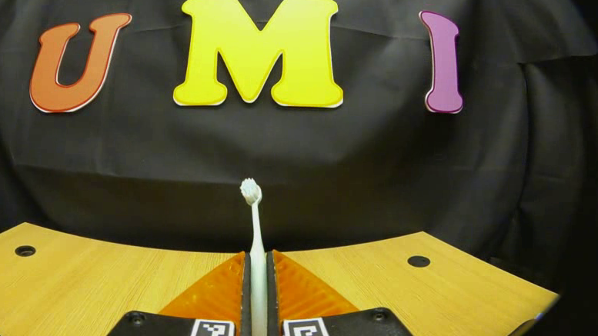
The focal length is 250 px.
### From where the camera sits, does the spot at pixel (346, 41) lie nearer than the desktop at pixel (78, 285)?
no

### What's the z-distance of the spot at pixel (362, 175) from the camera? A rough figure will do.
0.49 m

### Along the viewing direction, how far away is the spot at pixel (362, 281)? A rough figure will do.
0.38 m

### So how far away from us is the spot at pixel (300, 155) in this picture? A rough figure will do.
0.45 m

